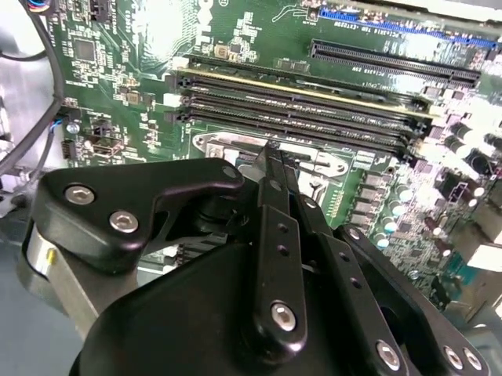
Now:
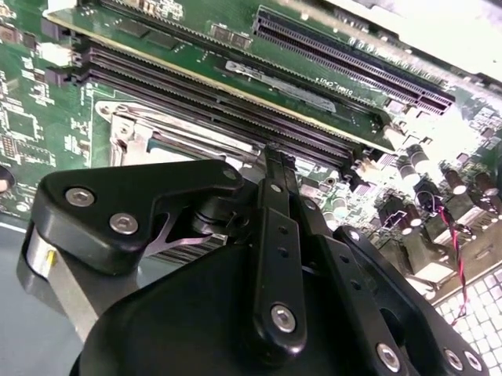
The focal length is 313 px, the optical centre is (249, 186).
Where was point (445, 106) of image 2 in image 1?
[474, 80]
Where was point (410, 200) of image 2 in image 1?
[468, 175]
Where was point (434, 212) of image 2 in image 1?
[493, 175]
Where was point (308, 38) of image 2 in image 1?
[353, 51]
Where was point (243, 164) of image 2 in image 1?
[314, 166]
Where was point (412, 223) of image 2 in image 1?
[476, 193]
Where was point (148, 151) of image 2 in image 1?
hidden
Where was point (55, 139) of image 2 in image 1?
hidden
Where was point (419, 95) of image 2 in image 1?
[450, 76]
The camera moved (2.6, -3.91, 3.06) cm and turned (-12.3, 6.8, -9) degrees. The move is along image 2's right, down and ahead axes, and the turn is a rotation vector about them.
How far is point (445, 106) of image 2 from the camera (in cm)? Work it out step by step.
In image 1: (474, 80)
Lens distortion: small
Without the rotation = (474, 80) rotated by (12.3, -6.8, 9) degrees = (457, 46)
Parallax in y = 46 - 106 = -60 px
Pixels from centre = 46 - 186 = -140 px
Depth = (focal length · move down - pixels from centre · move ahead) / parallax = (313 · (-3.91) - (-140) · 3.06) / (-60) = (-1223.83 - (-428.4)) / (-60) = -795.43 / (-60) = 13.3 cm
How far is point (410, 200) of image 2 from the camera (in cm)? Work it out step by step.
In image 1: (468, 175)
Lens distortion: small
Without the rotation = (468, 175) rotated by (12.3, -6.8, 9) degrees = (424, 140)
Parallax in y = 140 - 200 = -60 px
Pixels from centre = 140 - 186 = -46 px
Depth = (focal length · move down - pixels from centre · move ahead) / parallax = (313 · (-3.91) - (-46) · 3.06) / (-60) = (-1223.83 - (-140.76)) / (-60) = -1083.07 / (-60) = 18.1 cm
